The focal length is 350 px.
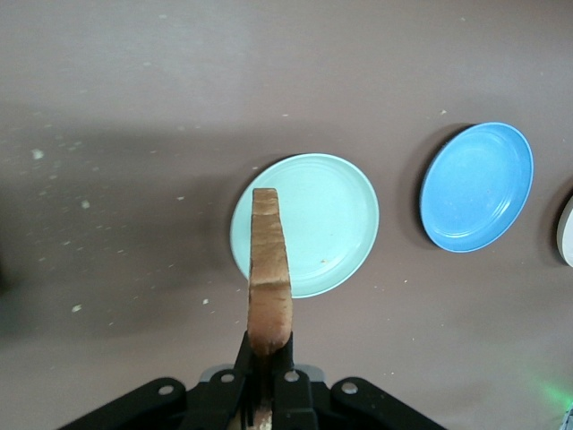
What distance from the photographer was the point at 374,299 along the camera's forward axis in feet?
1.81

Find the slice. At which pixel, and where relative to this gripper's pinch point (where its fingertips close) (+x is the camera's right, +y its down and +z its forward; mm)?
(269, 273), offset (2, -39, -19)

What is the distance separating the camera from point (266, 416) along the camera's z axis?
0.425 feet

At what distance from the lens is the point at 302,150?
43.1cm

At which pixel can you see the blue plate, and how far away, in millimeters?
(476,187), 524 millimeters

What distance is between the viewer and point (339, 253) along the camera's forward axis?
1.622ft

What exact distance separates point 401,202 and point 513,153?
0.19 metres

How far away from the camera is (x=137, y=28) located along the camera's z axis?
0.34 m

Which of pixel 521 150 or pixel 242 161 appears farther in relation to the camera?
pixel 521 150

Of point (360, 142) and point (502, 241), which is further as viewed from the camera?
point (502, 241)

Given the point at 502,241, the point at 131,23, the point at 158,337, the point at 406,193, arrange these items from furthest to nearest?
the point at 502,241 → the point at 406,193 → the point at 158,337 → the point at 131,23

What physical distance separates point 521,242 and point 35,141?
2.376 feet

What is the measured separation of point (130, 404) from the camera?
0.334 feet

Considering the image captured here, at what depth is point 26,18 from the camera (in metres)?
0.31

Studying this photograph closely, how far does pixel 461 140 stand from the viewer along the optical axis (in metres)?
0.48

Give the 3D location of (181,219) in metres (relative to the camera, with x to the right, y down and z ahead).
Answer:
(-0.130, 0.000, 0.416)

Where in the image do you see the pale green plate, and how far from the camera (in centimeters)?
(309,225), 46.4 centimeters

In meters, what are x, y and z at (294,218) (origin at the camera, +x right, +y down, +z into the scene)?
(0.006, -0.001, 0.453)

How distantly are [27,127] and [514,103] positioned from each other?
61.3cm

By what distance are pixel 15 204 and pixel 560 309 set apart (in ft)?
3.07
